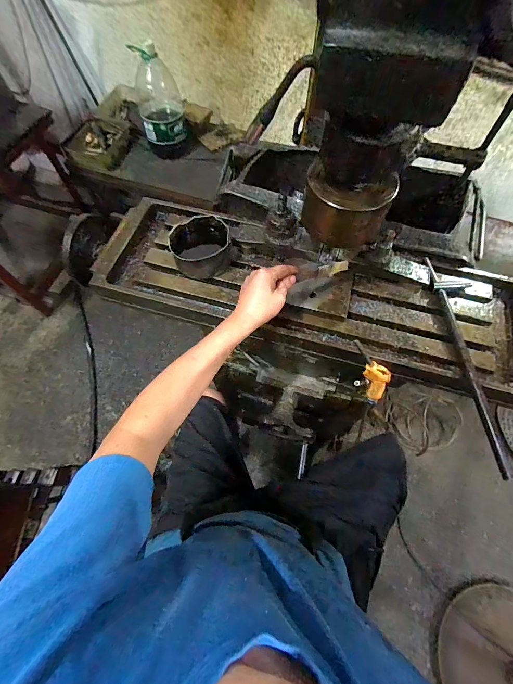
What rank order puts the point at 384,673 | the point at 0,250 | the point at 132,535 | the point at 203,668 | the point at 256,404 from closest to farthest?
the point at 203,668
the point at 384,673
the point at 132,535
the point at 256,404
the point at 0,250

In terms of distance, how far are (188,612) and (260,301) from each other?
13.13 inches

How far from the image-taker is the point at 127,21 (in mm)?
1401

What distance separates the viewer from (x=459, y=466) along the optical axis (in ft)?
4.179

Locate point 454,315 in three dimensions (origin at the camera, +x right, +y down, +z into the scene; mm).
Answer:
(338, -46, 526)

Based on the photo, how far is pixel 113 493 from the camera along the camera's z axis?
0.269m

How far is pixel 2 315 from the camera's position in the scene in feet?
5.116

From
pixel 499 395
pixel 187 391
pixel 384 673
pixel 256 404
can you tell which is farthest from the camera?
pixel 256 404

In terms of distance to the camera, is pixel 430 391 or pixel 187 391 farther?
pixel 430 391

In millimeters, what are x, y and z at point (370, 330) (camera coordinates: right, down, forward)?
(198, -20, 537)

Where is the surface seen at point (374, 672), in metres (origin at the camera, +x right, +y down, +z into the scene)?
(0.082, 0.230, 0.214)

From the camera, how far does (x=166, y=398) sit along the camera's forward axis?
0.375 m

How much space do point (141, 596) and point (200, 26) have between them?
182.0cm

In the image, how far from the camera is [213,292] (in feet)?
1.865

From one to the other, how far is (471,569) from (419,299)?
48.16 inches

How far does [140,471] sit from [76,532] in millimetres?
76

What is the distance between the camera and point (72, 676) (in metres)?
0.159

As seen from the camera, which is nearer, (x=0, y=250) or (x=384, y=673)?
(x=384, y=673)

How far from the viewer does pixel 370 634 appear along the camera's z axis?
0.862 ft

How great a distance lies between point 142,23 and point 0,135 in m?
0.811

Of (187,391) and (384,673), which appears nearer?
(384,673)

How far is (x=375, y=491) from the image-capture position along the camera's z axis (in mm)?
596

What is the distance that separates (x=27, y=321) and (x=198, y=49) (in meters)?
1.492
